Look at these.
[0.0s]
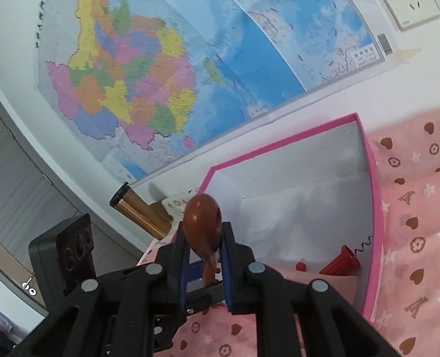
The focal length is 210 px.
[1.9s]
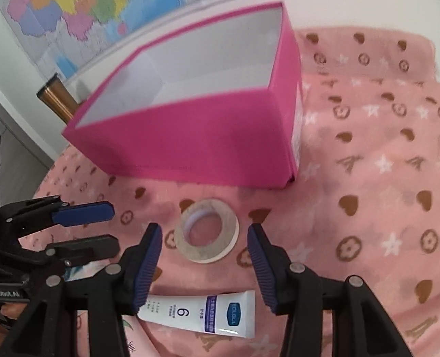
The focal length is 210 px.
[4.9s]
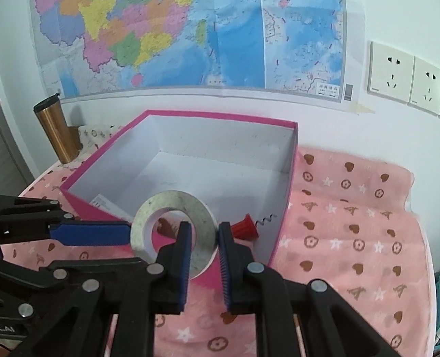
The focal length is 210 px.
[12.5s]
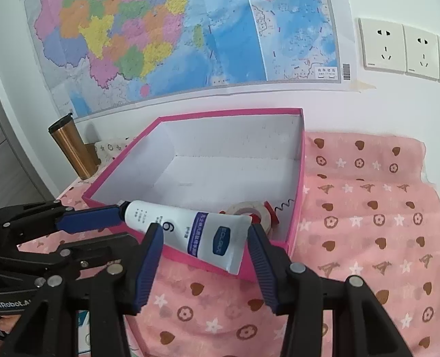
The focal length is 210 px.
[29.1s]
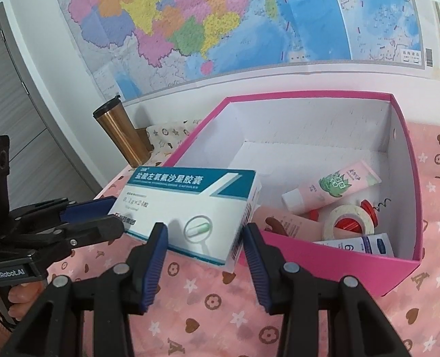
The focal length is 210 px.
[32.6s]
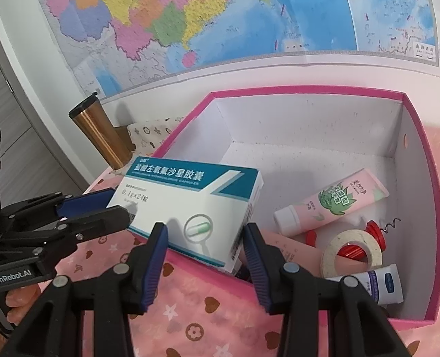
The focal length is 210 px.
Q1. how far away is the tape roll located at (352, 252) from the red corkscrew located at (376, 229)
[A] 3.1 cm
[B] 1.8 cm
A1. A

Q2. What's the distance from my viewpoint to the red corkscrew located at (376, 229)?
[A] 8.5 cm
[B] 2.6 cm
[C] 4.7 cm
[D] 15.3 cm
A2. D

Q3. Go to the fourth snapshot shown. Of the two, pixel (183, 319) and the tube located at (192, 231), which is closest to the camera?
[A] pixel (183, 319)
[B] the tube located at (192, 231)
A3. B

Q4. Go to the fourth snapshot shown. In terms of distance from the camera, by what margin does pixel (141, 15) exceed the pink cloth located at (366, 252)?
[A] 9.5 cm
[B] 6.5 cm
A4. A

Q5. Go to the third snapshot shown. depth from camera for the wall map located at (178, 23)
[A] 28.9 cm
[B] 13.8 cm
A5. A

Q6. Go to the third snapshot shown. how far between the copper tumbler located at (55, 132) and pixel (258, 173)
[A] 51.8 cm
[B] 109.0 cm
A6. A

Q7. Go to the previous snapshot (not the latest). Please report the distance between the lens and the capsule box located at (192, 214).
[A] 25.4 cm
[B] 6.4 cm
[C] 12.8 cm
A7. C

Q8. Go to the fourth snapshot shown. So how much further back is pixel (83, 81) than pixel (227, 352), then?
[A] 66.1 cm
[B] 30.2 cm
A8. B

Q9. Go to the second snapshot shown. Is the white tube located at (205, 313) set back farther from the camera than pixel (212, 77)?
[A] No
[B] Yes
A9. A

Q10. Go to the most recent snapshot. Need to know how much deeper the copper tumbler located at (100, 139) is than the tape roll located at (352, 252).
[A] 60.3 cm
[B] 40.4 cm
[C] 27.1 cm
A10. C

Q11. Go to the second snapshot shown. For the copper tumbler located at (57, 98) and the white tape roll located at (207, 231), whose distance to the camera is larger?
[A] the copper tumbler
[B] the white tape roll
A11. A

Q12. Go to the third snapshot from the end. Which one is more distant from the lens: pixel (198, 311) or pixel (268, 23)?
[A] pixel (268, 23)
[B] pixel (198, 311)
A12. A

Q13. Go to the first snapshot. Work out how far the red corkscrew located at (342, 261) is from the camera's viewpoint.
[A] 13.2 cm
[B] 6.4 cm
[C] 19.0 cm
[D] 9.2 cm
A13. C

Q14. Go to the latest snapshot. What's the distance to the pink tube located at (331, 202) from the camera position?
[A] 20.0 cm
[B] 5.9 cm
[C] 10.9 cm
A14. A

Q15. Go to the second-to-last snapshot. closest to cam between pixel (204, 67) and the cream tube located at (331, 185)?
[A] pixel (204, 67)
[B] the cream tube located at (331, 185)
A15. B

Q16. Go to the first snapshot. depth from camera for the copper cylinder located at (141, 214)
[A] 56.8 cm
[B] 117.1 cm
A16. A

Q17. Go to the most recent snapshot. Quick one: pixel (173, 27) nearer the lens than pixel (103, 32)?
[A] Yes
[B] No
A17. A

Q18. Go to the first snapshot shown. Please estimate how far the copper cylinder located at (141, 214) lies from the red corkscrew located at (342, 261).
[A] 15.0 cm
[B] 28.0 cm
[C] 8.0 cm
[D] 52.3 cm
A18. D

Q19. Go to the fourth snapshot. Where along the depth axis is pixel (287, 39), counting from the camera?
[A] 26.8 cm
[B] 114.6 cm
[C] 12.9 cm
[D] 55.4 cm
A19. A

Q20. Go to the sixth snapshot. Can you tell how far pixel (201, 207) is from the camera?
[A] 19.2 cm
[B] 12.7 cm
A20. B

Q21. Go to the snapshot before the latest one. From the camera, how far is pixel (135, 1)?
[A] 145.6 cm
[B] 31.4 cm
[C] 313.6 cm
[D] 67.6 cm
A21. B

